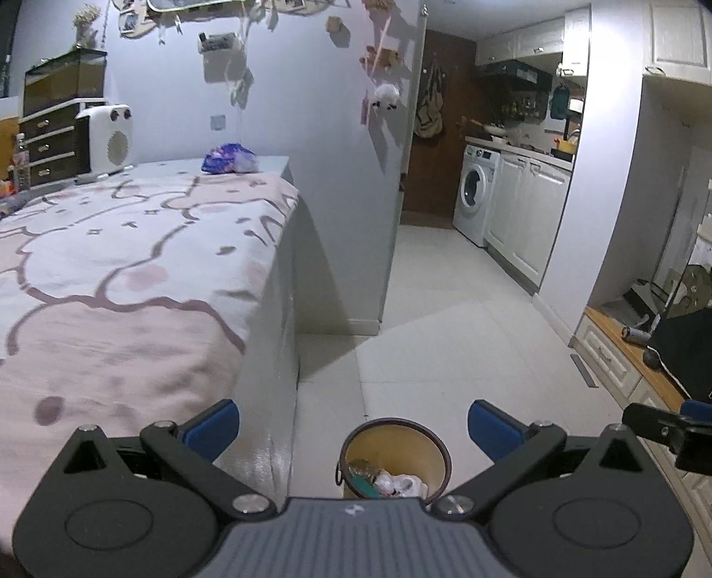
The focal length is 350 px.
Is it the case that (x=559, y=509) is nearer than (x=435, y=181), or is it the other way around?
(x=559, y=509)

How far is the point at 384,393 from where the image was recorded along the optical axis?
4.039 ft

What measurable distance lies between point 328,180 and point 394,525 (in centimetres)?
125.9

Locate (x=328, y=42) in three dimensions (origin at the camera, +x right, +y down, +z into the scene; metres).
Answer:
(-0.091, -0.861, 0.981)

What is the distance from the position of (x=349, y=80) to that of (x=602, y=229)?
1.357 metres

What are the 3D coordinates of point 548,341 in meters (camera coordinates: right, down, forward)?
(1.040, 0.261, 1.656)

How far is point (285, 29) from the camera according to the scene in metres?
0.940

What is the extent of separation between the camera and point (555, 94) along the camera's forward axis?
2.253 meters

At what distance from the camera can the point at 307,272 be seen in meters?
1.385

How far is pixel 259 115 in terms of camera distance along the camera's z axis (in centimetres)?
108.5

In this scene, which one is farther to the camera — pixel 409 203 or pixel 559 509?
pixel 409 203

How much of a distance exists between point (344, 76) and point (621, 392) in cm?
175.2

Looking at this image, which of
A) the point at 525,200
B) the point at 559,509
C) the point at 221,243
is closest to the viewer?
the point at 559,509

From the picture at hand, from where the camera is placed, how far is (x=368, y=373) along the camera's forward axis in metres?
1.329

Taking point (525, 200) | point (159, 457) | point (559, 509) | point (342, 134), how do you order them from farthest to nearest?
point (525, 200), point (342, 134), point (159, 457), point (559, 509)

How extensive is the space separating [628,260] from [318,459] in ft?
5.705

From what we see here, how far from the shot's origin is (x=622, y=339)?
1263 millimetres

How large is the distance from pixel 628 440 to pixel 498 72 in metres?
3.245

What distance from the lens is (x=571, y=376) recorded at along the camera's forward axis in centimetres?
139.5

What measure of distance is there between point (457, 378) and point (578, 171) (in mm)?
1344

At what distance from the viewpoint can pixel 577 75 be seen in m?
1.452

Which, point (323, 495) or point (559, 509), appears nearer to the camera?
point (559, 509)

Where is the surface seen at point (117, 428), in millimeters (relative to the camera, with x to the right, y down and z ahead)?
(-117, 65, 130)
